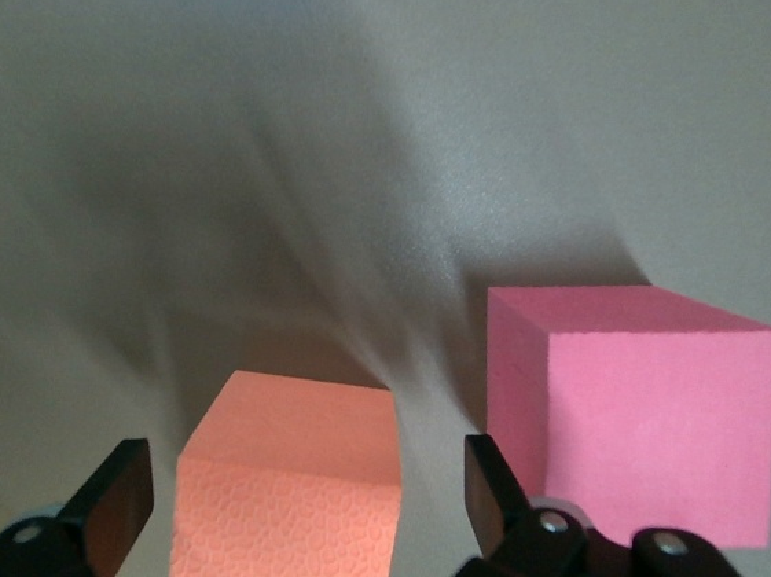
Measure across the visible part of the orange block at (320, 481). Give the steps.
Physical size: about 5.7 cm
Edges: (177, 471), (399, 487)
Apparent size = sqrt((399 - 177)^2 + (487 - 471)^2) = 223 px
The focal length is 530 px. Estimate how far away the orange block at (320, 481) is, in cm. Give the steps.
Distance = focal length * physical size / apparent size = 530 * 5.7 / 223 = 13.5 cm
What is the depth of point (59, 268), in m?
0.19
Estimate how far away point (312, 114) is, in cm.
18.1
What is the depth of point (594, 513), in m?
0.14
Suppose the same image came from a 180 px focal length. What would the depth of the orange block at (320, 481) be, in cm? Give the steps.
Distance = focal length * physical size / apparent size = 180 * 5.7 / 223 = 4.6 cm
